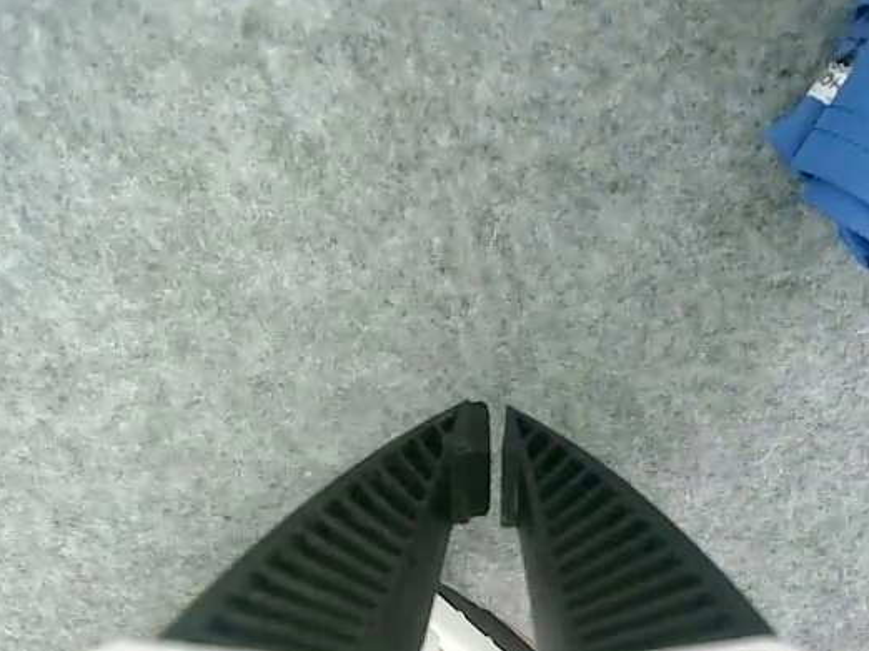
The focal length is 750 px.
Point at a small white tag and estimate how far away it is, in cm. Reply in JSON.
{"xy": [826, 90], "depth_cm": 19.1}
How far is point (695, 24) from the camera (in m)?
0.200
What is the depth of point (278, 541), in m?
0.095
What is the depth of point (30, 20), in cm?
20.0
